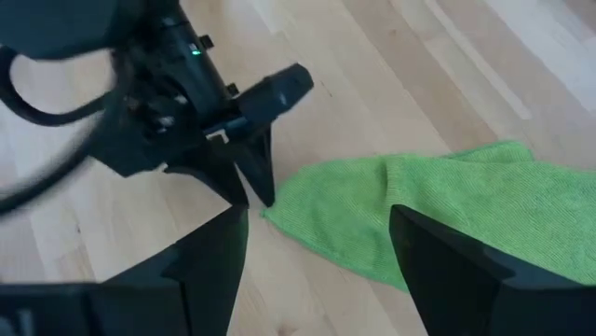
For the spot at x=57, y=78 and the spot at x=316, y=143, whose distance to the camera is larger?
spot at x=57, y=78
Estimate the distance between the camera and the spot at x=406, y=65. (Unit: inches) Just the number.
13.3
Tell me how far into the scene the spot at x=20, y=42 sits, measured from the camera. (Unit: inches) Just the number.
5.5
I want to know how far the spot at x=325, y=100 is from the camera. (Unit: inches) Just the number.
13.2
